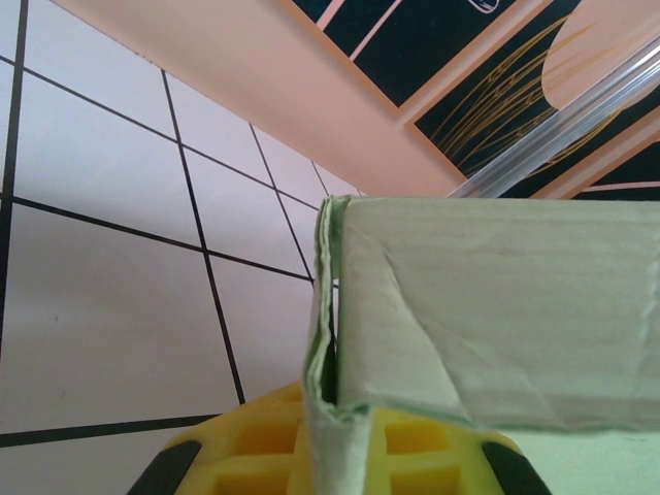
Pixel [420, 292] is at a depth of 74 mm.
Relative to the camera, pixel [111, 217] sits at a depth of 207 mm.
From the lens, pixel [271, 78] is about 429 mm away.
